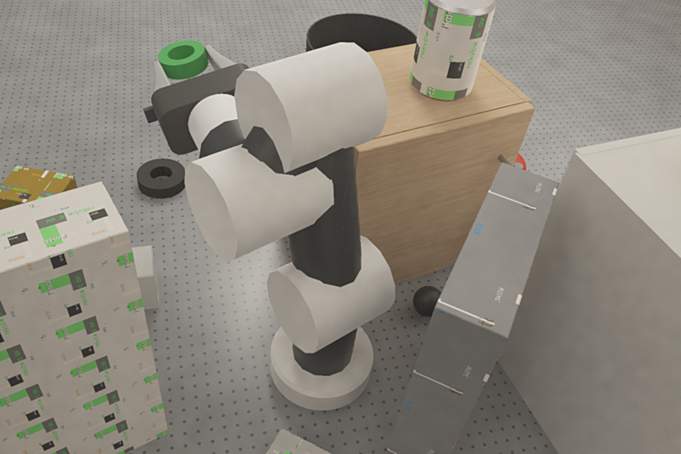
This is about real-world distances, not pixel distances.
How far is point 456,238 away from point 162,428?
432 mm

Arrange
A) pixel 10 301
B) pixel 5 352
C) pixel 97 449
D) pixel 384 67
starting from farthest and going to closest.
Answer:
pixel 384 67 → pixel 97 449 → pixel 5 352 → pixel 10 301

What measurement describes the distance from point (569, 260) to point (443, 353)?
0.199 meters

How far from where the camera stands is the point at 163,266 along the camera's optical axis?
0.825 metres

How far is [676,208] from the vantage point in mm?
532

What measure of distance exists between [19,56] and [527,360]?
3.342 ft

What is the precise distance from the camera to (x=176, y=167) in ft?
3.081

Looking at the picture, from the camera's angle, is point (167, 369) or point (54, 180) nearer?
point (167, 369)

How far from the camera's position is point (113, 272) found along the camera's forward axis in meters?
0.467

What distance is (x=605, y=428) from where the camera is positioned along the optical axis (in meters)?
0.612

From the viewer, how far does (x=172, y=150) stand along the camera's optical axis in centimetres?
63.6

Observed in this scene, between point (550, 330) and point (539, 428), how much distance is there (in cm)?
13.0

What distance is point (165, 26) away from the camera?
4.166ft

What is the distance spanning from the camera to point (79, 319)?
1.574ft

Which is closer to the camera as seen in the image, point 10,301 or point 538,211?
point 10,301

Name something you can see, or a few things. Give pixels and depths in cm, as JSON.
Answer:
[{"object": "can", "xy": [450, 47], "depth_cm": 65.7}, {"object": "ball", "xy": [425, 300], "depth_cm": 78.4}]

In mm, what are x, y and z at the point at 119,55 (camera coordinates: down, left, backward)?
(-323, 416, -1176)

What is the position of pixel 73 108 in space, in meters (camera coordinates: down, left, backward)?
(-0.199, 0.448, -1.047)
